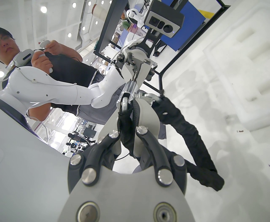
The distance between the lens and the point at [201, 91] is 33.8 centimetres.
The Euclidean distance from the point at [68, 98] to the point at [42, 79] measures 9.4 centimetres.
Along the camera's viewing axis, the point at [81, 171] is 6.5 centimetres out.
As the crow flies, the point at [152, 20] to the point at [96, 218] is 25.8 centimetres.
